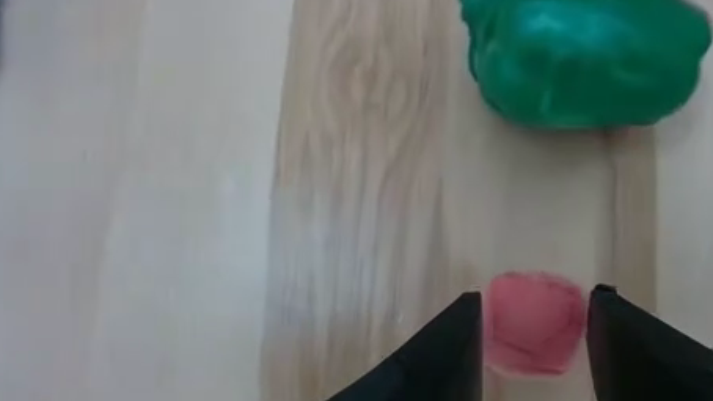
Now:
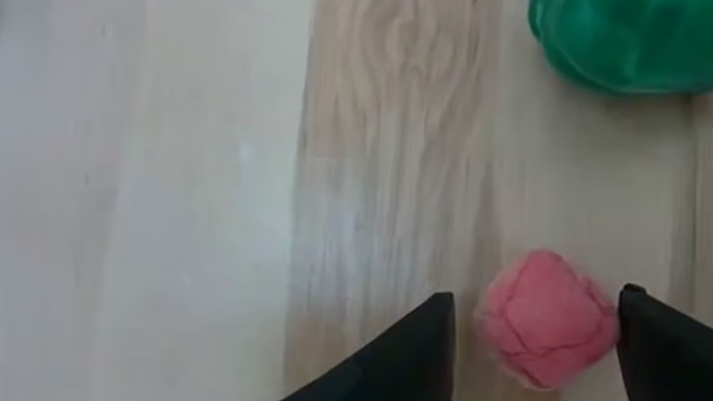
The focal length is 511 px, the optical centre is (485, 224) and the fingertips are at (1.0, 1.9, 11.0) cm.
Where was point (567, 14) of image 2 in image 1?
[494, 66]
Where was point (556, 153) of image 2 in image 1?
[496, 178]
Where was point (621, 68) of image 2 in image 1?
[538, 110]
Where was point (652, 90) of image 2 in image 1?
[569, 126]
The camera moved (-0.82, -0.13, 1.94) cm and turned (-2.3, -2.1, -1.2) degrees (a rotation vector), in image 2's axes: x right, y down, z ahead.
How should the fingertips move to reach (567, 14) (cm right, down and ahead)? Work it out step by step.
Same point in image 1: (494, 66)
Lens distortion: small
Without the rotation = (494, 66) rotated by (2.3, 2.1, 1.2) degrees = (517, 43)
Parallax in x = 517 - 567 = -50 px
Pixels from centre = 517 - 485 = 32 px
Depth = (focal length · move right - pixels from centre · move ahead) / parallax = (511 · (-0.82) - 32 · 1.94) / (-50) = (-419.02 - 62.08) / (-50) = -481.1 / (-50) = 9.6 cm
Right of the camera = (x - centre x) · depth / focal length = (567 - 485) · 9.6 / 511 = 1.5 cm
Down from the camera = (y - centre y) · depth / focal length = (14 - 224) · 9.6 / 511 = -3.9 cm
Offset = (right, down, depth) - fingertips = (1.5, -3.9, 9.6) - (1.0, 1.9, 11.0) = (0.5, -5.8, -1.4) cm
Would the fingertips close on that exact spot? no
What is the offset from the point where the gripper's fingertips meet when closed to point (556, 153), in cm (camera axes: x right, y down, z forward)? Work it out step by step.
Same point in image 1: (496, 178)
Lens distortion: small
Without the rotation = (496, 178) rotated by (2.3, 2.1, 1.2) degrees = (516, 158)
Parallax in x = 516 - 556 = -40 px
Pixels from centre = 516 - 485 = 31 px
Depth = (focal length · move right - pixels from centre · move ahead) / parallax = (511 · (-0.82) - 31 · 1.94) / (-40) = (-419.02 - 60.14) / (-40) = -479.16 / (-40) = 12.0 cm
Right of the camera = (x - centre x) · depth / focal length = (556 - 485) · 12.0 / 511 = 1.7 cm
Down from the camera = (y - centre y) · depth / focal length = (153 - 224) · 12.0 / 511 = -1.7 cm
Offset = (right, down, depth) - fingertips = (1.7, -1.7, 12.0) - (1.0, 1.9, 11.0) = (0.7, -3.6, 1.0) cm
Would the fingertips close on that exact spot? no
